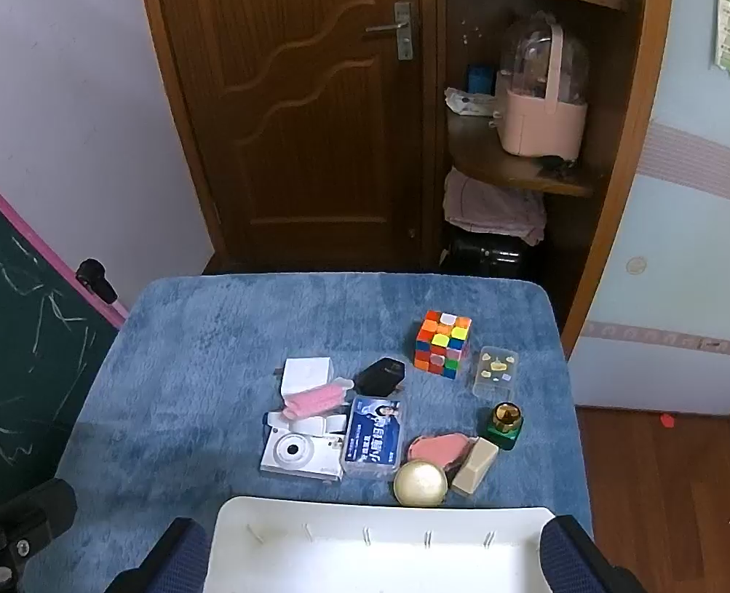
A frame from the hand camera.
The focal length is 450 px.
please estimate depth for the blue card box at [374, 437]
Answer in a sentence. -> From the viewpoint of this photo, the blue card box at [374, 437] is 44 centimeters away.
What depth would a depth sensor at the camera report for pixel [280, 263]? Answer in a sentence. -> As far as I can tell, pixel [280, 263] is 180 centimeters from the camera.
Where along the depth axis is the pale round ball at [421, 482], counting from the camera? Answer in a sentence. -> The camera is separated from the pale round ball at [421, 482] by 41 centimeters.
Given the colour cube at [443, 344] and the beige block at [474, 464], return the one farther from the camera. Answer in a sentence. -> Of the colour cube at [443, 344] and the beige block at [474, 464], the one with the larger depth is the colour cube.
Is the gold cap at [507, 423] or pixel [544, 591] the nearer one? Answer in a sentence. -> Between the gold cap at [507, 423] and pixel [544, 591], the one more in the foreground is pixel [544, 591].
